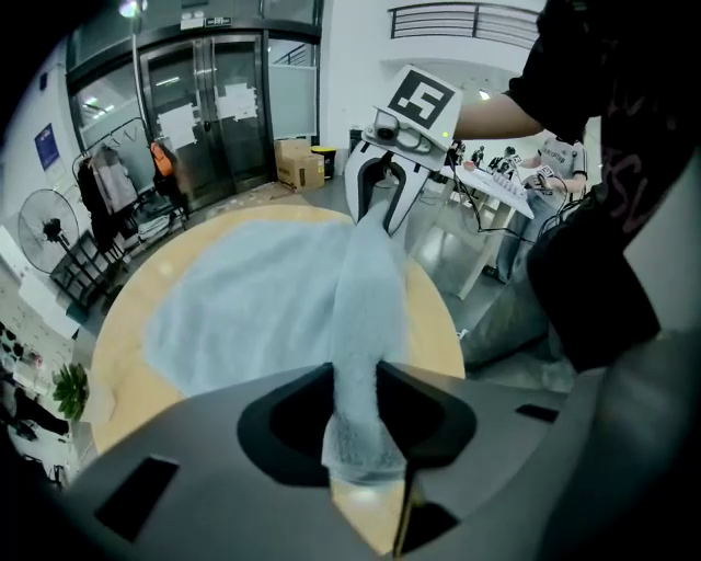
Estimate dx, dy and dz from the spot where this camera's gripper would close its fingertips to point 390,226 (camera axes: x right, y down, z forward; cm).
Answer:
(3.9, -12.2, 8.0)

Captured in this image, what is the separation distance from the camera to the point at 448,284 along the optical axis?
1201mm

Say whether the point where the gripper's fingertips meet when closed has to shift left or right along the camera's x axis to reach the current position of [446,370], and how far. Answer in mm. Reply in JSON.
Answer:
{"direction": "right", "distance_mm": 92}

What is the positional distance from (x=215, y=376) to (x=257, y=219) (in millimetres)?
303

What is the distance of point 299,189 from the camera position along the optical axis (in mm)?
2126

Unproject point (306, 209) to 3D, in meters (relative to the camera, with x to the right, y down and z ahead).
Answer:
(-0.102, -0.165, 0.347)

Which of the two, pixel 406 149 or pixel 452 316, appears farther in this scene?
pixel 452 316

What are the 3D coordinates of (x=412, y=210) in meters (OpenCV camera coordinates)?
(0.804, -0.953, 2.009)

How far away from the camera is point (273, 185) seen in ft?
7.659

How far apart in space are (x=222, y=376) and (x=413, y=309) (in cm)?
22.7

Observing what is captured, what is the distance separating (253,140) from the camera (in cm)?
181.5

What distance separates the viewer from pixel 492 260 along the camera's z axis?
1.382 meters

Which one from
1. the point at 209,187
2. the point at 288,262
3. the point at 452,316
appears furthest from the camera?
the point at 209,187

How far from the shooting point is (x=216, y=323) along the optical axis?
164 millimetres

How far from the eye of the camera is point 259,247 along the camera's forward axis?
24.1 centimetres

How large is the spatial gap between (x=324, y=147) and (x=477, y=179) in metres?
2.561

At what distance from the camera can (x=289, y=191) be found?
218.6 centimetres

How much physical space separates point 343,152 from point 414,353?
331.8cm

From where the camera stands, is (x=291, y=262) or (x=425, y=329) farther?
(x=291, y=262)

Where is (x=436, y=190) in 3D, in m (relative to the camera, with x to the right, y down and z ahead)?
(1.606, -1.759, 2.686)

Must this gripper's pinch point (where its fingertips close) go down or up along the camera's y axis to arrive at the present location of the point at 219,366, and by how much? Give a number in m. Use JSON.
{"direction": "down", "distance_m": 0.035}

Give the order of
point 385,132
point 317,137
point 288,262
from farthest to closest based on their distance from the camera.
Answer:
point 317,137
point 288,262
point 385,132

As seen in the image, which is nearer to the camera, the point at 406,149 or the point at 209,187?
the point at 406,149

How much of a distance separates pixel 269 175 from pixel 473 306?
10.813ft

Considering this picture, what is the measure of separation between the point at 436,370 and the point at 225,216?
0.498 meters

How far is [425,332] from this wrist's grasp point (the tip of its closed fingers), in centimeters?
10.2

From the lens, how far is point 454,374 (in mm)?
145
